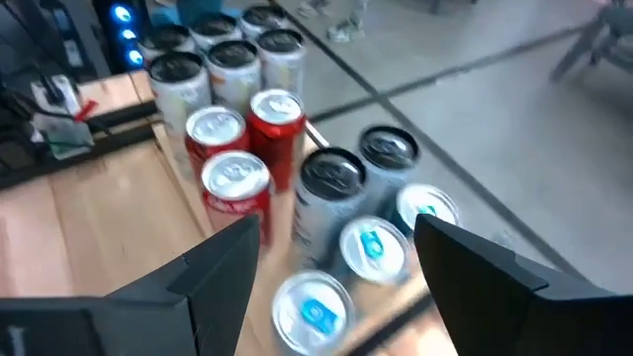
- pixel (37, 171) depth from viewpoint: 1.4 ft.
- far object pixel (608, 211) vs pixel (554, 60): Pixel (554, 60).
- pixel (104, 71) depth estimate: 5.4 ft.
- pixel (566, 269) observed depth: 4.6 ft.
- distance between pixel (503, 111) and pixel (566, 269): 3.5 ft.
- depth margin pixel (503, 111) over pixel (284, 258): 5.6 ft.
